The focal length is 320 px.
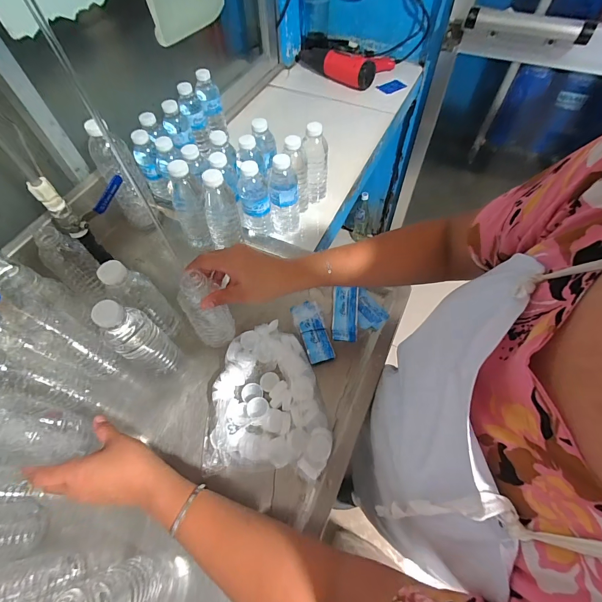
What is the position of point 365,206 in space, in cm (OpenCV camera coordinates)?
(31.2, -45.2, 155.0)

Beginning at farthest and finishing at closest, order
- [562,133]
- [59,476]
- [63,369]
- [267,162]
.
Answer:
[562,133] → [267,162] → [63,369] → [59,476]

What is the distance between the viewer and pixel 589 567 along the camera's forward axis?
5.69 inches

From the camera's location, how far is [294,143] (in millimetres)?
591

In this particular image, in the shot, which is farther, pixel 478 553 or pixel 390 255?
pixel 390 255

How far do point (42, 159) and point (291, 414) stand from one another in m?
0.631

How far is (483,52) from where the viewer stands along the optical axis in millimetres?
905

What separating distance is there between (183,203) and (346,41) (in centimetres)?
93.0

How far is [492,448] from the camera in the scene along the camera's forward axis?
207 millimetres

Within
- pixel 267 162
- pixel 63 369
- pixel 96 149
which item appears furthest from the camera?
pixel 267 162

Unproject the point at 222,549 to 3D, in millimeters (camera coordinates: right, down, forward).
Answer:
(-71, 226, 293)

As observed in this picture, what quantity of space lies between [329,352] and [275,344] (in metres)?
0.087

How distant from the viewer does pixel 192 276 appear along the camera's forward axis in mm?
408

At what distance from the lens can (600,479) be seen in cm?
15.1

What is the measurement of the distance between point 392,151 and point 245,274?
1137 mm

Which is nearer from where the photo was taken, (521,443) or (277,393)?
(521,443)

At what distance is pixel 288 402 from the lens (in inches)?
18.57

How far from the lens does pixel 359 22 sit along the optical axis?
101.7cm

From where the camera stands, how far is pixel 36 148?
1.864 ft

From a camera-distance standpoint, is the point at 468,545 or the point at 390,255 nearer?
the point at 468,545

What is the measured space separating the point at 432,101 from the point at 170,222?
3.285ft

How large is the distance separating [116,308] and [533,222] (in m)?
0.432

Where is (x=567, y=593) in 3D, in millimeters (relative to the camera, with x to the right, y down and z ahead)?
(123, 135, 149)
